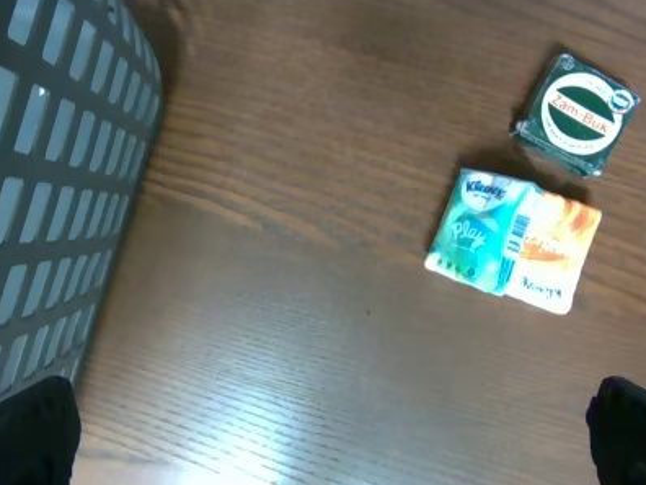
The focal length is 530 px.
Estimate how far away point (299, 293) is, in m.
0.38
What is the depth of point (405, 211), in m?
0.38
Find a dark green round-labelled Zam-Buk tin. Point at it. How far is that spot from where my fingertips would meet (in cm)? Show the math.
Where the fingertips would meet: at (324, 409), depth ≈ 9.5 cm
Dark green round-labelled Zam-Buk tin: at (583, 105), depth ≈ 35.9 cm
Forward = object depth − fingertip depth = 35.9 − 9.5 = 26.4 cm
Right of the fingertips ≈ 17.4 cm
Down from the fingertips ≈ -11.3 cm
Distance = √(forward² + right² + down²) = √(26.4² + 17.4² + (-11.3)²) = 33.6 cm
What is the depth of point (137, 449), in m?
0.38
